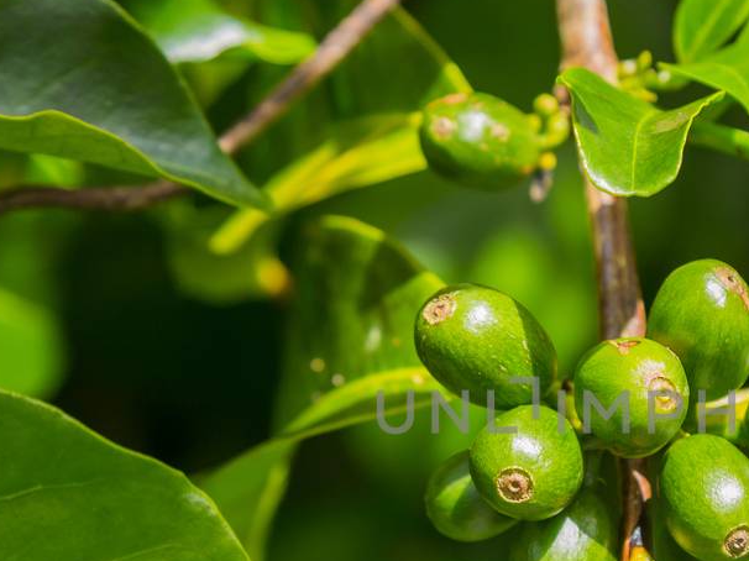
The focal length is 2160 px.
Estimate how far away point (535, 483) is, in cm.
18.8
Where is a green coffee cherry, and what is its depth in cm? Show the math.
Pixel: (485, 346)
Endpoints: (422, 310), (556, 382)
Size in the image = √((556 - 422)² + (382 - 310)²) = 152 px
True size ≈ 1.4 cm
Depth = focal length · true size / size in the image = 2160 · 1.4 / 152 = 19.9 cm
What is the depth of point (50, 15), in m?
0.225
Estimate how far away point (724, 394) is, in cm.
20.7
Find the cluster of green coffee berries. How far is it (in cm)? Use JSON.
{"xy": [633, 421], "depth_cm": 19.1}
